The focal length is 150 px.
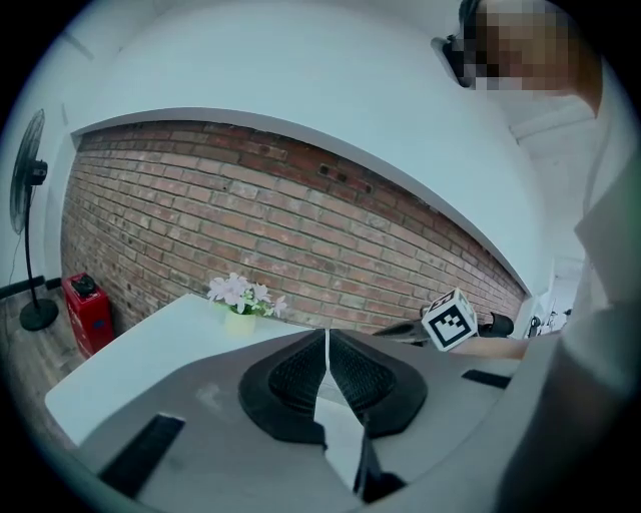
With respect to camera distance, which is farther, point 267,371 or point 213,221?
point 213,221

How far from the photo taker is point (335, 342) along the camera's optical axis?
99 millimetres

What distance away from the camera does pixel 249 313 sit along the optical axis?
414mm

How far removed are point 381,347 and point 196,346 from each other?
467 mm

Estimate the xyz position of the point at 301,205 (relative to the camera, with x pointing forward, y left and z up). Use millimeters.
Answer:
(540, 75, 186)

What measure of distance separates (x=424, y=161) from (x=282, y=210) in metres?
0.560

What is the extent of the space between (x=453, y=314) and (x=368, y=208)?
0.489m

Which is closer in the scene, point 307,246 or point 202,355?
point 202,355

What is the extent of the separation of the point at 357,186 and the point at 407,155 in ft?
0.719

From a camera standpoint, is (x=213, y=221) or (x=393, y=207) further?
(x=393, y=207)

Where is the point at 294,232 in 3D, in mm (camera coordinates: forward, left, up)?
(549, 101, 85)

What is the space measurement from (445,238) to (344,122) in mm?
726

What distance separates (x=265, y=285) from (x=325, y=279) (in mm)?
229

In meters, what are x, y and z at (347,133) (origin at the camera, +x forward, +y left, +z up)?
(0.392, -0.077, 0.381)

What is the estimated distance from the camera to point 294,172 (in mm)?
518

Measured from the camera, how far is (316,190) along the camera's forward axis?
54.1cm

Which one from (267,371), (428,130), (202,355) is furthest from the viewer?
(428,130)

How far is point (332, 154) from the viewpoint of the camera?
20.80 inches

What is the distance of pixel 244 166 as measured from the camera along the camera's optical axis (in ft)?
1.590

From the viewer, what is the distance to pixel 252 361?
6.1cm

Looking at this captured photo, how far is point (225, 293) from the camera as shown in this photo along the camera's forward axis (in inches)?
14.20

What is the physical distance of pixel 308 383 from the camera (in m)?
0.080

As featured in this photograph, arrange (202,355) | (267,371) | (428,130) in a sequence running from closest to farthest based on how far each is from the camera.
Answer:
(267,371)
(202,355)
(428,130)
